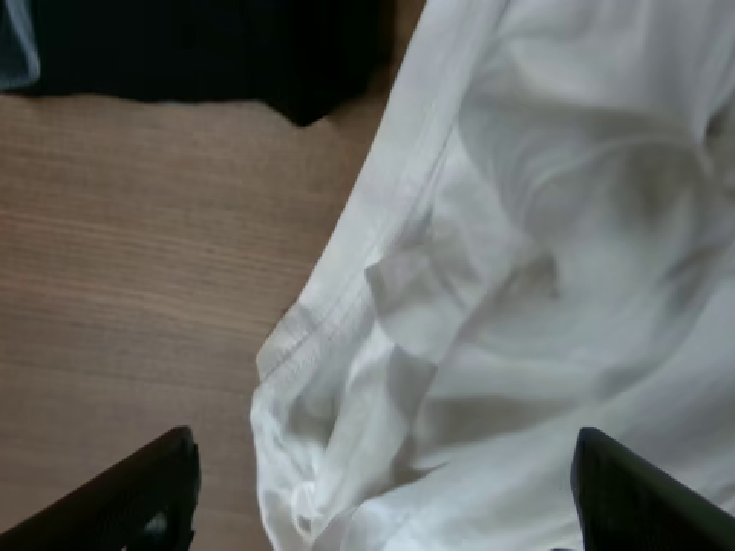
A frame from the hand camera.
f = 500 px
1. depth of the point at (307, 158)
15.3 cm.
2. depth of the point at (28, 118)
16.1 cm.
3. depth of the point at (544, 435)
14.4 cm.
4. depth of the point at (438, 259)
14.0 cm.
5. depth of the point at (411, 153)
14.7 cm.
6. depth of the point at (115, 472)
7.5 cm.
